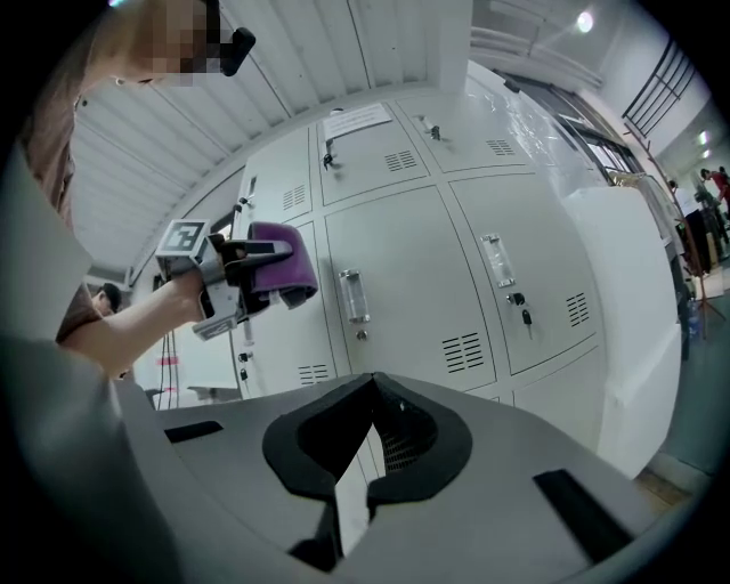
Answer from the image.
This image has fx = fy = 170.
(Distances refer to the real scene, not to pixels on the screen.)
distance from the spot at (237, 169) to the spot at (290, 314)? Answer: About 182.2cm.
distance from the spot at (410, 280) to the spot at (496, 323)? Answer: About 17.9cm.
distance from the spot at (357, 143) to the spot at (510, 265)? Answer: About 49.4cm.
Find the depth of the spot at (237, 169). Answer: About 119.1cm.
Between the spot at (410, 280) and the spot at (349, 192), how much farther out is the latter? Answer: About 6.0cm.
